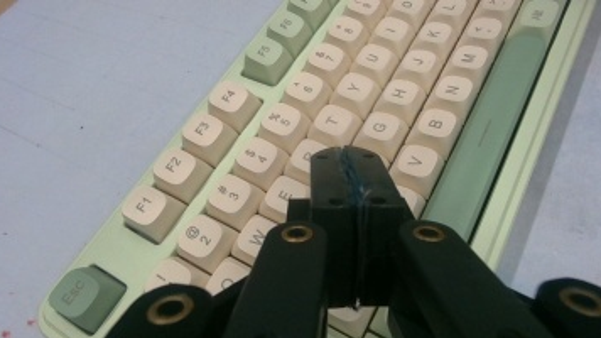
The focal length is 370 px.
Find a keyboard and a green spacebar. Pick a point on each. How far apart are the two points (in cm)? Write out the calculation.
Keyboard: at (422, 80), depth ≈ 15.4 cm
Green spacebar: at (458, 198), depth ≈ 12.9 cm
Gap across the image ≈ 5.0 cm
Depth gap = 15.4 − 12.9 = 2.5 cm
Straight-line distance = √(gap across the image² + depth gap²) = √(5.0² + 2.5²) = 5.6 cm
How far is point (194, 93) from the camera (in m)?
0.218
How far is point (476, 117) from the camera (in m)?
0.143
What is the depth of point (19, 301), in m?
0.173
